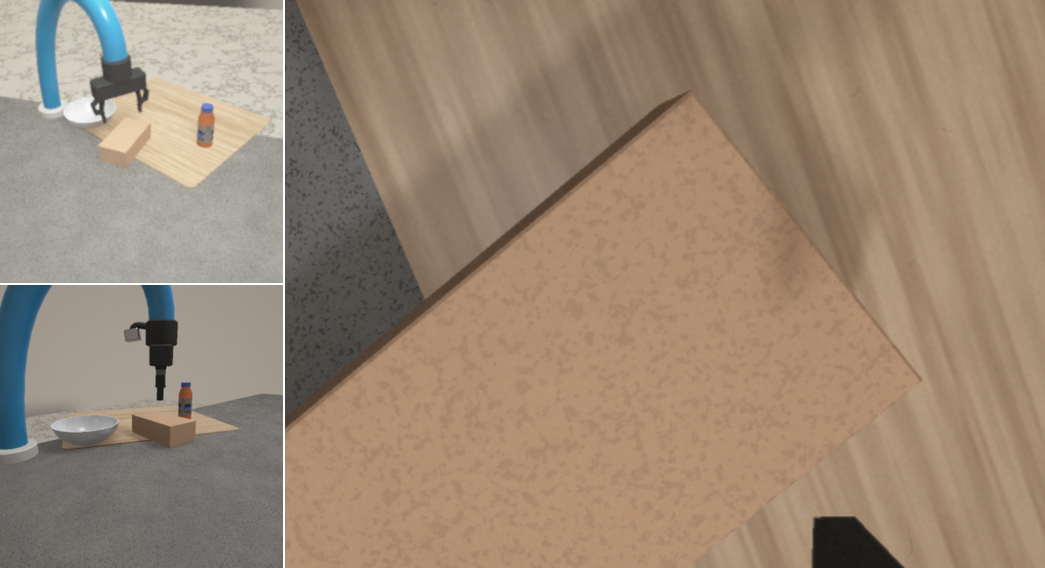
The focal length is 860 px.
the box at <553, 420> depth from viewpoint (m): 0.18
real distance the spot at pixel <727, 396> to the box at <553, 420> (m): 0.04
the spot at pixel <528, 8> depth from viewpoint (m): 0.21
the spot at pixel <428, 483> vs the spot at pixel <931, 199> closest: spot at pixel <428, 483>
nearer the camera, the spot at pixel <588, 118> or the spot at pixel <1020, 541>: spot at pixel <588, 118>
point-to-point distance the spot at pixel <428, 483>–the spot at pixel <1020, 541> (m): 0.17
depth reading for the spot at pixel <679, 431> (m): 0.18
